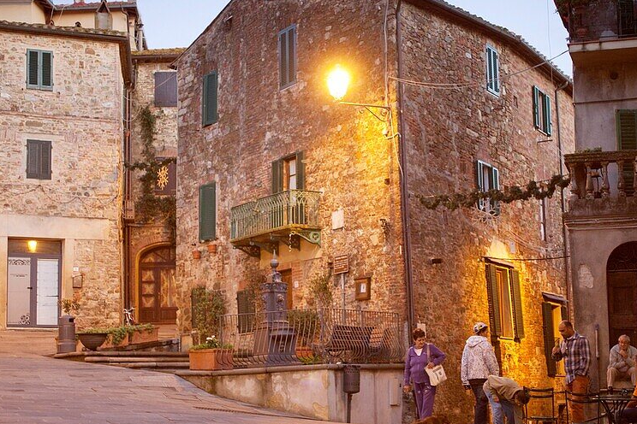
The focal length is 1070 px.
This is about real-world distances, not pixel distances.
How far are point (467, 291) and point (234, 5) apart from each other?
9527mm

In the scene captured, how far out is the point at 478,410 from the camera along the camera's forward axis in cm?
1537

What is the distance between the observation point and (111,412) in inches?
586

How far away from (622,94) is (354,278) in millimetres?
6846

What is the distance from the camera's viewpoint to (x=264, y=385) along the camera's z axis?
751 inches

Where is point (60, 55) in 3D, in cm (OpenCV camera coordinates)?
(-785, -478, 3277)

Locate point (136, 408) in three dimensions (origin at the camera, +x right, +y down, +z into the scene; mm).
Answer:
(-2683, 2898, 15788)

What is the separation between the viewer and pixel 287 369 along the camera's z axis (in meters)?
18.7

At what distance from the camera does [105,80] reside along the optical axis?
109ft

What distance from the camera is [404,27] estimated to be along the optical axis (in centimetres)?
2318

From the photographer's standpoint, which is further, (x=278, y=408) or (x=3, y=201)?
(x=3, y=201)

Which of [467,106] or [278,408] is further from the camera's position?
[467,106]

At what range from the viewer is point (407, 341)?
848 inches

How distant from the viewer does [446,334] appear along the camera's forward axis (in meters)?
22.8

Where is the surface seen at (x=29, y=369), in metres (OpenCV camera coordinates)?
(-5.40, 2.96, 20.06)

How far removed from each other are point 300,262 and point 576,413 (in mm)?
10236

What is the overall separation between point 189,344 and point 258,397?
764cm

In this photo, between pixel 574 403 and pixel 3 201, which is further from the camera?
pixel 3 201

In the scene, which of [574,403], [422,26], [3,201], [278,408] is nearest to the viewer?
[574,403]

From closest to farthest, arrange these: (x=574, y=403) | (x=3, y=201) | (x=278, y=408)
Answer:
(x=574, y=403) → (x=278, y=408) → (x=3, y=201)

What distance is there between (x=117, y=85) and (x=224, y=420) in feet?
67.0

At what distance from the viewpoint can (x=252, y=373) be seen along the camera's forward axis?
63.4 ft

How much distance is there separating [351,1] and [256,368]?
910 cm
